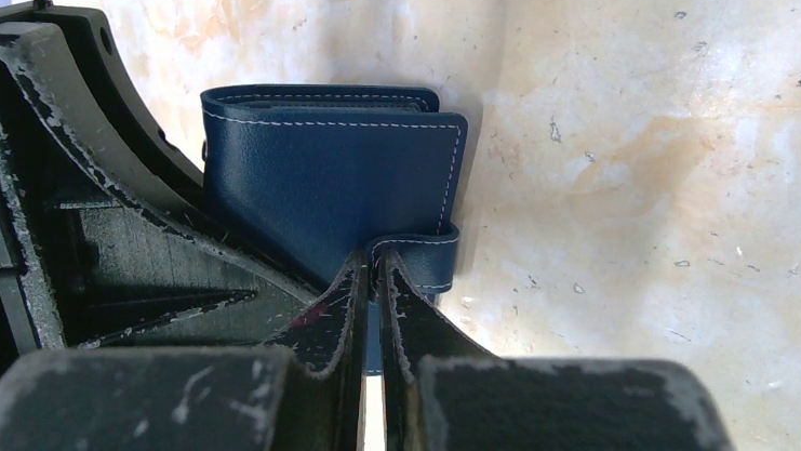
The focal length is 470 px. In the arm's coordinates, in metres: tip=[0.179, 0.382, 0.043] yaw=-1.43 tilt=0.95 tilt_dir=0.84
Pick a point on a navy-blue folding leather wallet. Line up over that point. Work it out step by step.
Navy-blue folding leather wallet: at (332, 170)
Where the gripper would land: (428, 240)
Gap right in the image ≈ -0.003 m
Gap up in the image ≈ 0.030 m
Image right, in the arm's axes = (cos(yaw), sin(yaw)) = (cos(-1.43), sin(-1.43)) = (0.140, -0.990)
Image up, in the arm's axes = (-sin(yaw), cos(yaw)) = (0.990, 0.140)
Move = gap right × image right + gap up × image up = -0.003 × (0.140, -0.990) + 0.030 × (0.990, 0.140) = (0.029, 0.007) m
Goal = tip + move = (0.179, 0.382) + (0.029, 0.007) = (0.208, 0.389) m
Length of the move = √(0.029² + 0.007²) = 0.030 m
Lined up already (within 0.02 m)? 0.030 ≥ 0.02, so no
